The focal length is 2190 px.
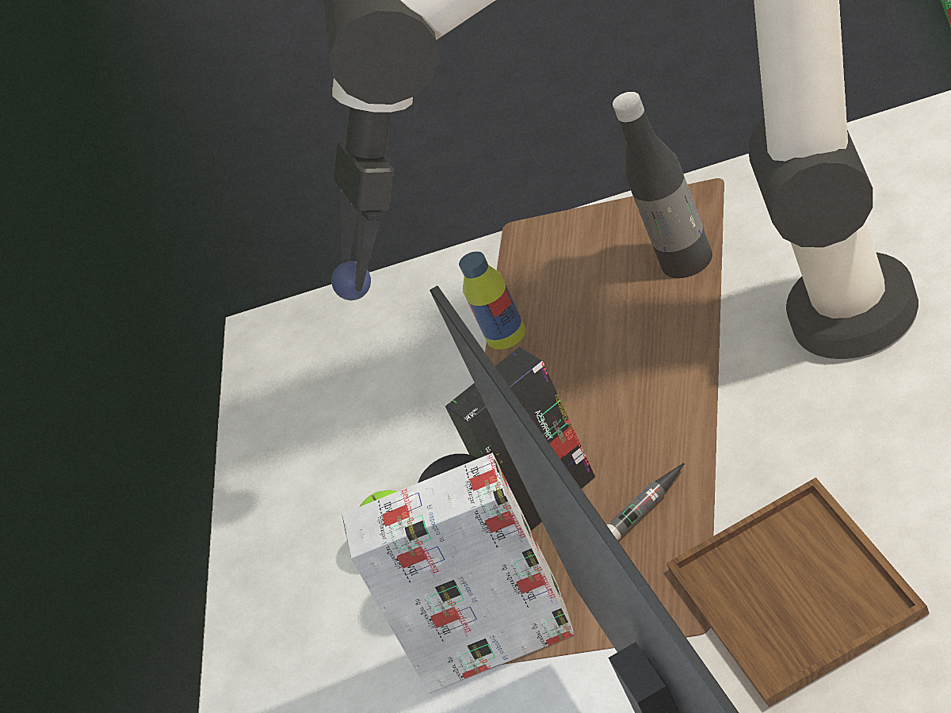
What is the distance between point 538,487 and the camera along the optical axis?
1830mm

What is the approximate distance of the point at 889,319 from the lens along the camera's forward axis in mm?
2241

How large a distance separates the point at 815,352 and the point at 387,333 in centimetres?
53.9

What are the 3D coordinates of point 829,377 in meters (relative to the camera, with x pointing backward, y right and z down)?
(-2.258, 0.364, 0.022)

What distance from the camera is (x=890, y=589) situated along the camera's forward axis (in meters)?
2.022

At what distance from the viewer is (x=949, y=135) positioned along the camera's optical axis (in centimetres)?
247.1

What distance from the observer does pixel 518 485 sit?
7.245ft

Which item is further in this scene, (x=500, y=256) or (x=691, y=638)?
(x=500, y=256)

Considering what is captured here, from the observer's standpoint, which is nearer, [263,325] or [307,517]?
[307,517]

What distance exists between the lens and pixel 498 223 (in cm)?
392.9

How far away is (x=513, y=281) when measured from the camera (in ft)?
8.376

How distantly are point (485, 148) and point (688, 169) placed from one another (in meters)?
0.446

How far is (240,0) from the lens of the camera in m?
4.861

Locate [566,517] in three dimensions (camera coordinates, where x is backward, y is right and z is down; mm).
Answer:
(-1730, 72, 127)

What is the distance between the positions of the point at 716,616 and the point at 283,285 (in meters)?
2.070

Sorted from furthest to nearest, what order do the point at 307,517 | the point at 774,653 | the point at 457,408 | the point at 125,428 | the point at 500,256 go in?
the point at 125,428
the point at 500,256
the point at 307,517
the point at 457,408
the point at 774,653

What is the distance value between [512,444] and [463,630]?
0.303 m
